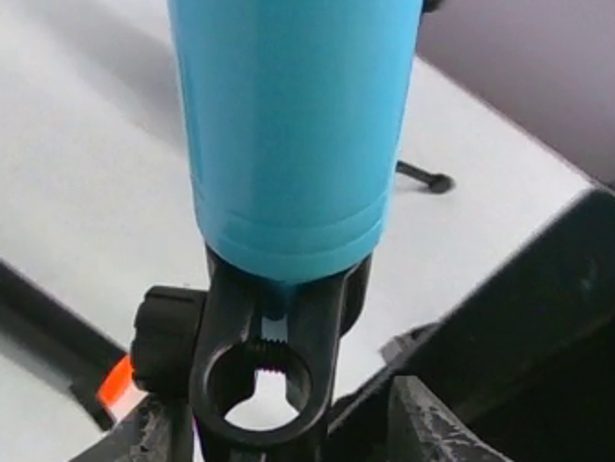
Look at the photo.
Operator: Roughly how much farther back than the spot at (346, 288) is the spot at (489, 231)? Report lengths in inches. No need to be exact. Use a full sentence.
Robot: Relative to the spot at (346, 288), the spot at (489, 231) is further back by 20 inches.
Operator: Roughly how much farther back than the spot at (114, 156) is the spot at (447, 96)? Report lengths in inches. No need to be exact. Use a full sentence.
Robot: Relative to the spot at (114, 156), the spot at (447, 96) is further back by 5 inches.
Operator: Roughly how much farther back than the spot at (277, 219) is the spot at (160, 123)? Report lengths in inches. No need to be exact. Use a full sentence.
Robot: Relative to the spot at (277, 219), the spot at (160, 123) is further back by 19 inches.
